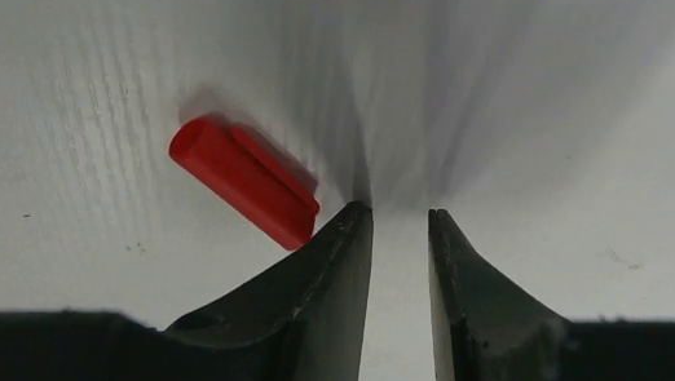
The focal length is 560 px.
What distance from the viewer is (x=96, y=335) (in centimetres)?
3.7

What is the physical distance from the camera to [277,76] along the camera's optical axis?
0.116 meters

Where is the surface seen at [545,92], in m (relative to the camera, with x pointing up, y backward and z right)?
(0.022, -0.122, 0.048)

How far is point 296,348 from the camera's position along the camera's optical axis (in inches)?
2.77

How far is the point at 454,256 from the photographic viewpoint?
105 millimetres

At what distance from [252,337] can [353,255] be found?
0.195 ft

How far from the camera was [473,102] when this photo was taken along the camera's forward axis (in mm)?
124

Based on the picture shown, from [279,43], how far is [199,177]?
36mm

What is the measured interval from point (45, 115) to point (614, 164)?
0.446ft

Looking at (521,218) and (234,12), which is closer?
(234,12)

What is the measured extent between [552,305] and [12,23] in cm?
18.5

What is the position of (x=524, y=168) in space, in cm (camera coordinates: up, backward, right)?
(0.6, -14.2, 4.9)

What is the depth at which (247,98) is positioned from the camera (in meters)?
0.120

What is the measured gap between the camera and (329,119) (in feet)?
0.413

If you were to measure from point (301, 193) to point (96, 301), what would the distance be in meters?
0.080

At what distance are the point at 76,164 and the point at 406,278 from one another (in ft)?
0.326

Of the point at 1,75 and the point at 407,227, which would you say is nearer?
the point at 1,75

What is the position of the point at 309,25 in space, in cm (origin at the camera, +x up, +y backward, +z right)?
(3.2, -10.7, -0.5)

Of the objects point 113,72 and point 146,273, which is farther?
point 146,273

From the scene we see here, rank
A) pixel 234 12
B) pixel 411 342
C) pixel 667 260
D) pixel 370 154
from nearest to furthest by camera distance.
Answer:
1. pixel 234 12
2. pixel 370 154
3. pixel 667 260
4. pixel 411 342

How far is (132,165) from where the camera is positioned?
134 millimetres

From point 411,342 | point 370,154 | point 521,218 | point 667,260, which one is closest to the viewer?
point 370,154

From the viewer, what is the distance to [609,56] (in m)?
0.115
